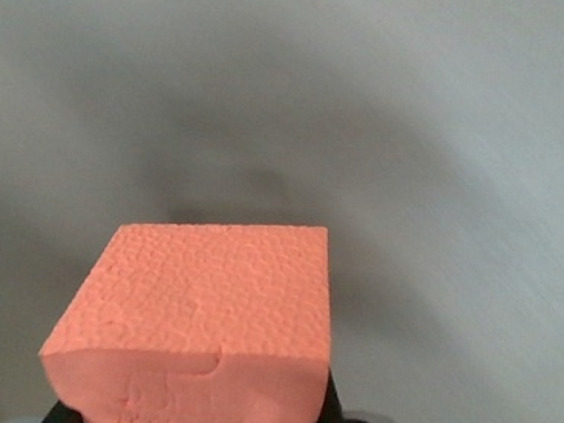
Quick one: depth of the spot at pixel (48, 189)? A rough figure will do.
Roughly 23 cm.
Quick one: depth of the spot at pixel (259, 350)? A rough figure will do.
Roughly 12 cm.
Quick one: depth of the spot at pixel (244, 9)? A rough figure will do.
Roughly 21 cm.
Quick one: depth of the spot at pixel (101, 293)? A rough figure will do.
Roughly 14 cm.
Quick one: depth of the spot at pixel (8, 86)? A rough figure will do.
Roughly 23 cm.
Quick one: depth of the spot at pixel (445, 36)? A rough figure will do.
Roughly 20 cm.
